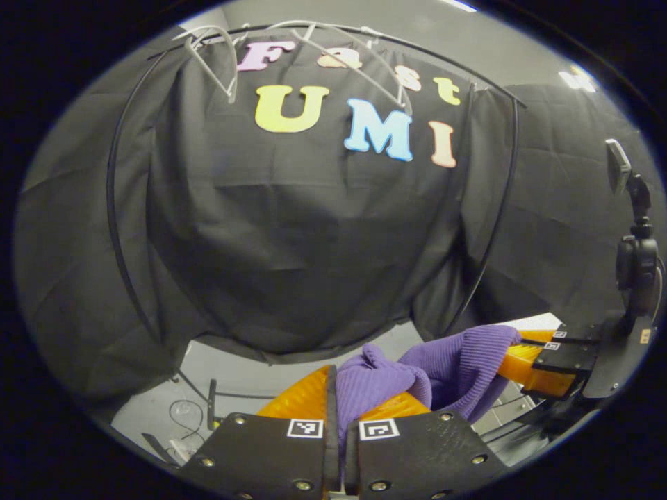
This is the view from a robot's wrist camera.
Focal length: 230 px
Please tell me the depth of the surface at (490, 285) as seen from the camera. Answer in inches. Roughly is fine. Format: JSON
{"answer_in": 39}

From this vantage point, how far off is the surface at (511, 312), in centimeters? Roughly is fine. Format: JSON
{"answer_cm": 85}

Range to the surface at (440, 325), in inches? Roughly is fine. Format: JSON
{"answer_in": 40}

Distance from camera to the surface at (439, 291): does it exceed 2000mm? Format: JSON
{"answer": false}

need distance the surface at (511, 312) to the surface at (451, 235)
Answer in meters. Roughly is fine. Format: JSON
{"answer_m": 0.61}

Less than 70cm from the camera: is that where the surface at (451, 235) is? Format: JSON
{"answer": false}

